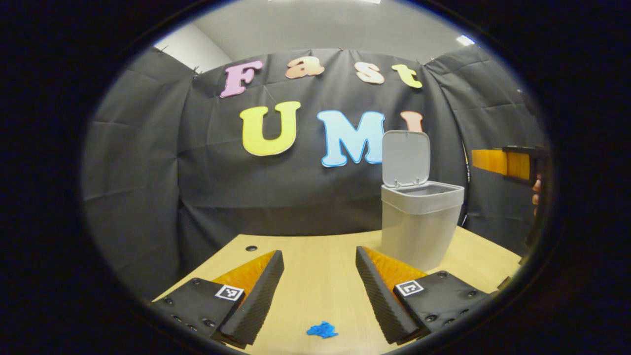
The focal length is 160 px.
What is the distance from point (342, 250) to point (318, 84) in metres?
0.929

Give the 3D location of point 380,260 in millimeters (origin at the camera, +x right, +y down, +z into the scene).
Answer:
(56, 75, 112)

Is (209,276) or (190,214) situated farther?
(190,214)

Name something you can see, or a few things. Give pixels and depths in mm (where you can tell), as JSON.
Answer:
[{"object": "black cloth wall", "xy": [147, 173]}, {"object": "pale wooden desktop", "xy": [320, 281], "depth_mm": 410}, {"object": "small blue crumpled paper", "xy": [322, 329]}, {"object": "grey rectangular plastic bin", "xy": [419, 231], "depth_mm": 321}]

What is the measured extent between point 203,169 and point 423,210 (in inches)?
41.39

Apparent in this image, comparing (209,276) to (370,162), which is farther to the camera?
(370,162)

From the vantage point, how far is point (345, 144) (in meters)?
0.723

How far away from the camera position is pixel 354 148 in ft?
2.371

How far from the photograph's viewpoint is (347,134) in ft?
2.350

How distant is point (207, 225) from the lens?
2.664ft

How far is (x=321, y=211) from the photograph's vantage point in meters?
0.765

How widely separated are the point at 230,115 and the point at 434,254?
3.806 ft

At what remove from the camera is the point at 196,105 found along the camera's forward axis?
2.374ft

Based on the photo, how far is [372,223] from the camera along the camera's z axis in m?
0.762

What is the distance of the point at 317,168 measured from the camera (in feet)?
2.431

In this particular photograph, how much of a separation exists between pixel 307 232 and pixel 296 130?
58.7cm

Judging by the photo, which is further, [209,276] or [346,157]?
[346,157]

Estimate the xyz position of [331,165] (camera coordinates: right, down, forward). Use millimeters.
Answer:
(73, -95, 737)
